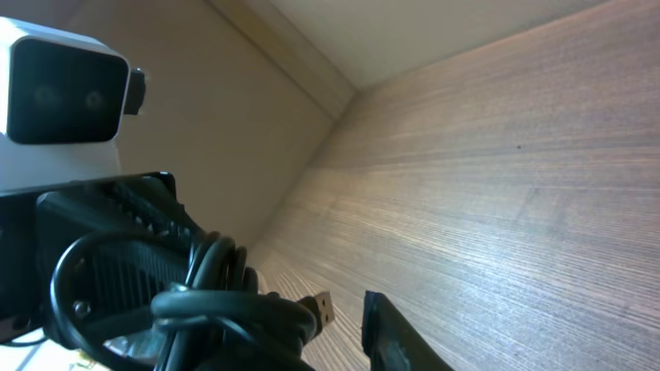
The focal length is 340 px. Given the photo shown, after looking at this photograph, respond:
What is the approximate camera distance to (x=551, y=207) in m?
0.313

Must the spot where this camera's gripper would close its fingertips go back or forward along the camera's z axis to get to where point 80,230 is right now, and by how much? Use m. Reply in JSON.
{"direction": "forward", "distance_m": 0.025}

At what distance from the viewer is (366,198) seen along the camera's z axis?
57.1 centimetres

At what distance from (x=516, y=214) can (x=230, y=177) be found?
639mm

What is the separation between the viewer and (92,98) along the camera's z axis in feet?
0.474

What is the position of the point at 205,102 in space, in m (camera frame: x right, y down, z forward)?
(-0.285, -0.194, 0.785)

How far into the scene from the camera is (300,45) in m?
0.865

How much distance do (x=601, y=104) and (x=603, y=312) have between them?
21.5cm

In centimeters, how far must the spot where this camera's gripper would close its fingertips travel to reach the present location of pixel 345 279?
40.2

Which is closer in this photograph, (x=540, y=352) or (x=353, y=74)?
(x=540, y=352)

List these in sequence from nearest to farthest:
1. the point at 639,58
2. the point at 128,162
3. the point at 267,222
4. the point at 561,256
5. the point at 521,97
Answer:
1. the point at 561,256
2. the point at 639,58
3. the point at 521,97
4. the point at 128,162
5. the point at 267,222

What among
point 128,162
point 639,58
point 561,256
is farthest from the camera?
point 128,162

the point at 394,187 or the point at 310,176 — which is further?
the point at 310,176

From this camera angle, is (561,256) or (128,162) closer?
(561,256)

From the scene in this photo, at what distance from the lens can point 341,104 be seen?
919mm

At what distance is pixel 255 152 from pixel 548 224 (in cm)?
66.2

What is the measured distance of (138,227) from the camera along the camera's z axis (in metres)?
0.127

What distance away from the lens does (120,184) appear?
150mm

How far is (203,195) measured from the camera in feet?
2.589

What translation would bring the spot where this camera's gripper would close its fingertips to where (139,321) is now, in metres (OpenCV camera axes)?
(-0.068, 0.015, 0.026)

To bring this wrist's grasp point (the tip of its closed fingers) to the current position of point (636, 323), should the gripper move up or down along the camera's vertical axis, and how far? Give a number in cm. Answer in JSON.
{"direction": "down", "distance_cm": 5.8}

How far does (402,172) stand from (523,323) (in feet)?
0.975

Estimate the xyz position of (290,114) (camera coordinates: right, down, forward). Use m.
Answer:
(-0.094, -0.181, 0.866)

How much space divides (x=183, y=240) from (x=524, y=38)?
56.7 centimetres

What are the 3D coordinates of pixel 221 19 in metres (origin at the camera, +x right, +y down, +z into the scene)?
(-0.251, -0.395, 0.791)

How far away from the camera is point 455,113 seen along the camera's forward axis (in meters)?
0.521

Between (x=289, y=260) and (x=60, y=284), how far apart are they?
0.545 metres
